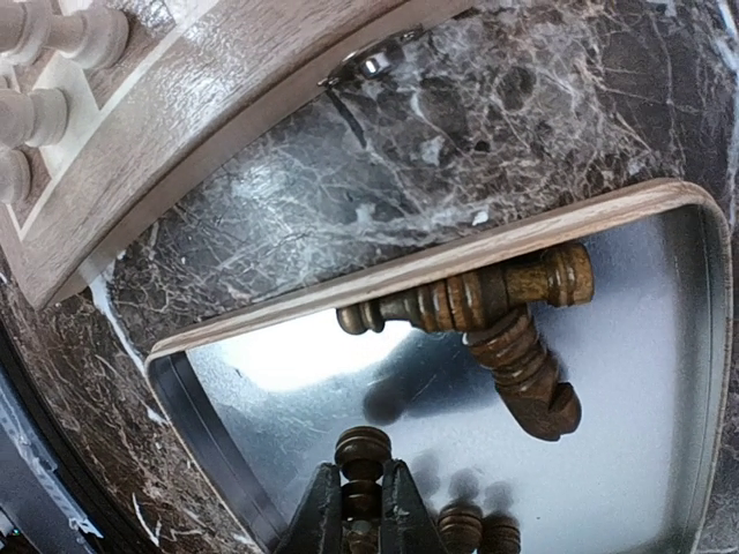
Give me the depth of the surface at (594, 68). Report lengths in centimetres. Looks like 7.1cm.
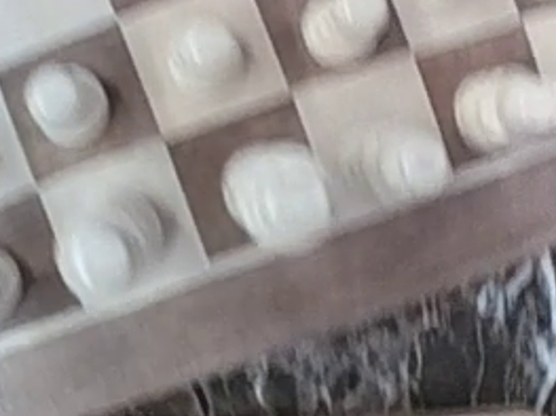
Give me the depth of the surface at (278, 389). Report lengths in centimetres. Looks like 19.2cm.
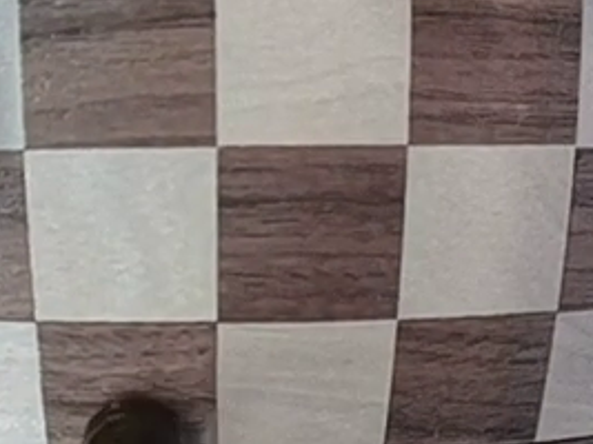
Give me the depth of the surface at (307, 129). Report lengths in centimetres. Looks like 11.9cm.
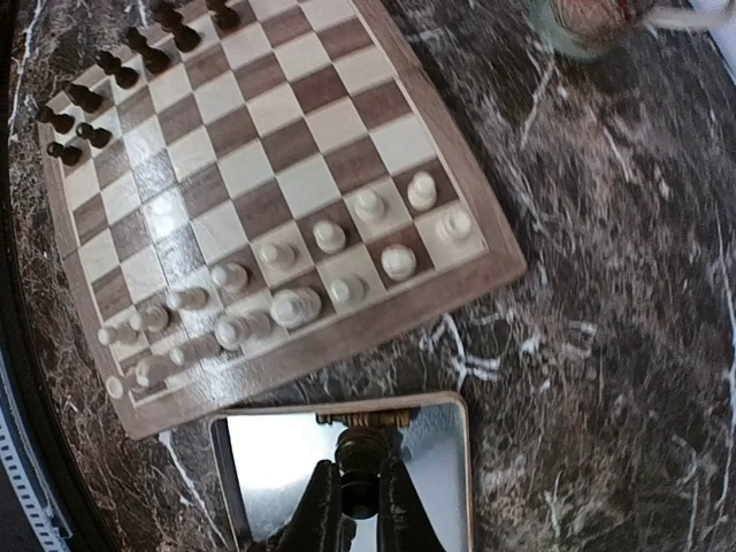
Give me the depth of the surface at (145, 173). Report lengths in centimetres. Looks like 23.3cm.
